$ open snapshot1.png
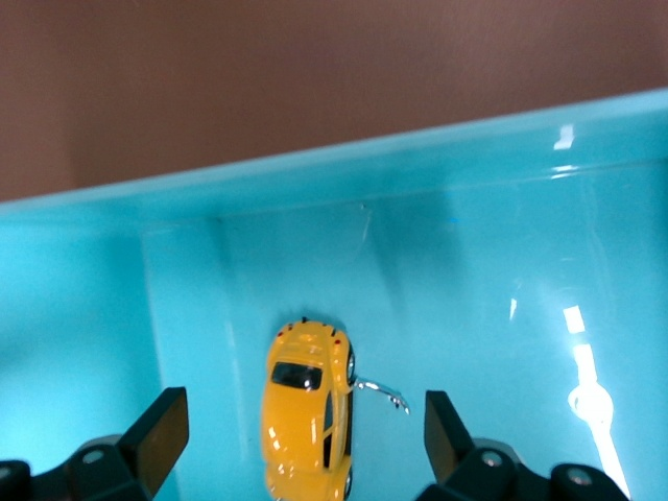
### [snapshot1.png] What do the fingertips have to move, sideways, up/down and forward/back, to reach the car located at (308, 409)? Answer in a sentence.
The fingertips will meet the car located at (308, 409) after a gripper-frame move of 0.3 centimeters left, 2.5 centimeters down and 3.9 centimeters forward.

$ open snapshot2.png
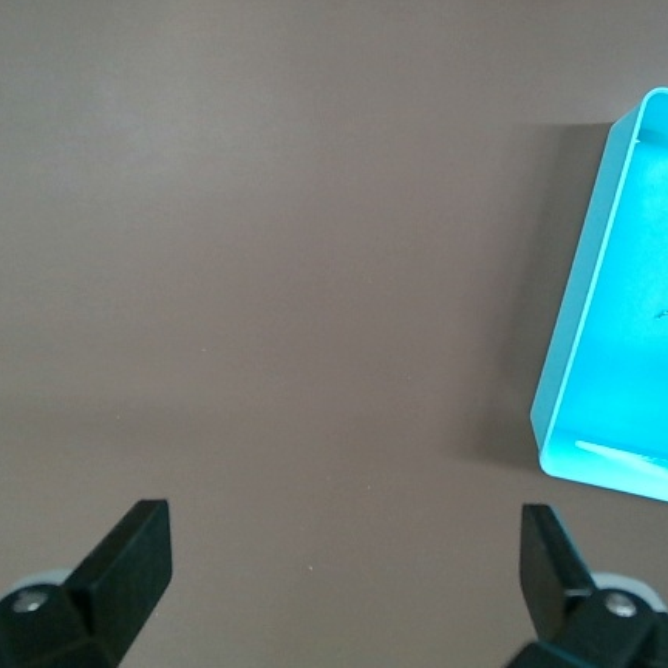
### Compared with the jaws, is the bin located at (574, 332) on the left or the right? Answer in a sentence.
Relative to the end effector, the bin located at (574, 332) falls on the right.

